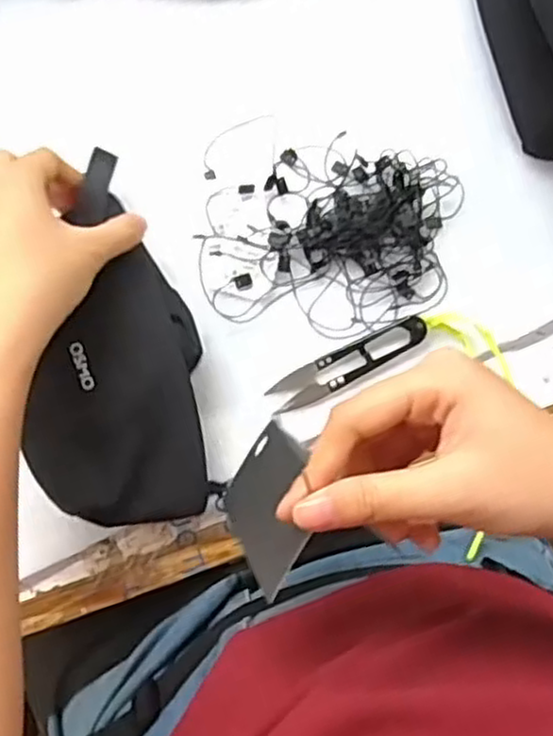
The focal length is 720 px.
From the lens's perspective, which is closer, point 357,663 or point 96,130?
point 357,663

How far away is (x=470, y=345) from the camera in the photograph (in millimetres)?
433

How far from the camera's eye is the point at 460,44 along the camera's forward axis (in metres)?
0.466

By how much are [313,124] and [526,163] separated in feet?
0.454

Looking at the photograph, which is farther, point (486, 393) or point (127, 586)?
point (127, 586)

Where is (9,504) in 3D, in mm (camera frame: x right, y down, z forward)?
(-121, 62, 325)

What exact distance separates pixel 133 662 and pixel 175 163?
1.031 ft

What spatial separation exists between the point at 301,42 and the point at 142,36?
10.2 cm

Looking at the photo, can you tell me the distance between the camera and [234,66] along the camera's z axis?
0.465 metres

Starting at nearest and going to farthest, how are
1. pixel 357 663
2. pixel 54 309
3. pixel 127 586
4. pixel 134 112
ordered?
pixel 357 663 < pixel 54 309 < pixel 127 586 < pixel 134 112

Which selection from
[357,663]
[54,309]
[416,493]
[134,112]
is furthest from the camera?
[134,112]

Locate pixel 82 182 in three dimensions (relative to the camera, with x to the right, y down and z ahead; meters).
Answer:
(-0.110, -0.105, 0.413)

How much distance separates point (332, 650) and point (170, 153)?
310 millimetres

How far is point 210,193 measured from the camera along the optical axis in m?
0.454

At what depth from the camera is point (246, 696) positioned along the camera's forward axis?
0.324m

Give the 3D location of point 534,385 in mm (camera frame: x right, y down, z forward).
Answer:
(161, 11, 447)

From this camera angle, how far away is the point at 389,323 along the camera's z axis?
438mm

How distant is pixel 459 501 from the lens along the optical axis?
0.257m

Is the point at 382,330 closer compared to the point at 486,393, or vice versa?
the point at 486,393

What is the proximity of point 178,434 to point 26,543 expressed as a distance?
11.1 centimetres

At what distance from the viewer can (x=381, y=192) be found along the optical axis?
0.447 meters

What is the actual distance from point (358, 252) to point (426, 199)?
52 millimetres

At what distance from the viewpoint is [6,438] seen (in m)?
0.319
